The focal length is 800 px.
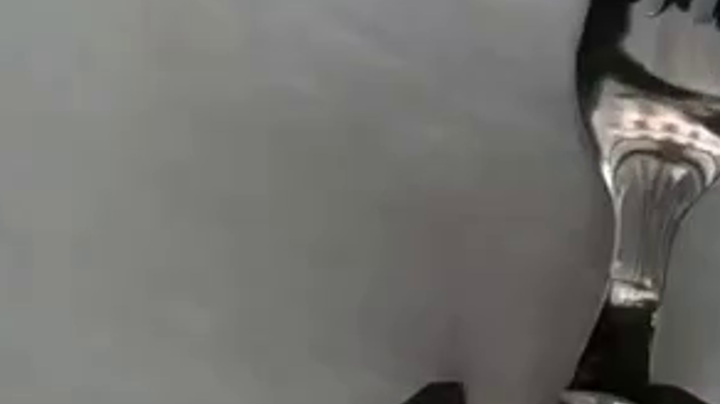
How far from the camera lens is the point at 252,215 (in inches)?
4.10

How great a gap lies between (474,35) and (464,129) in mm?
11

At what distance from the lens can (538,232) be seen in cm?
10.2

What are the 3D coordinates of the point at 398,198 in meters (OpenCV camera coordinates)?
(0.005, 0.000, 0.103)

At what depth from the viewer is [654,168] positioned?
0.10m

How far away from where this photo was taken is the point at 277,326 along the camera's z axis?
0.348 feet

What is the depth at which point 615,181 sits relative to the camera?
9.8cm

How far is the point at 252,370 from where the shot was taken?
0.11 metres

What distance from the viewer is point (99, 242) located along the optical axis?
0.11 meters

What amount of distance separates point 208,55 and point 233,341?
0.118ft

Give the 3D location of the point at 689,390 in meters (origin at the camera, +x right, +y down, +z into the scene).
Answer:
(0.045, 0.026, 0.103)

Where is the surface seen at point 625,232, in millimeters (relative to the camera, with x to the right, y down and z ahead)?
(34, 4, 99)

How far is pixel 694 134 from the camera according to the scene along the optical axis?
0.315ft

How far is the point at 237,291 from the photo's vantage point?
0.11m

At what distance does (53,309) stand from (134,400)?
1.6 centimetres

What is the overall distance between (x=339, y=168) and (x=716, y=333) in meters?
0.06

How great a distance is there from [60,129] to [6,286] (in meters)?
0.02
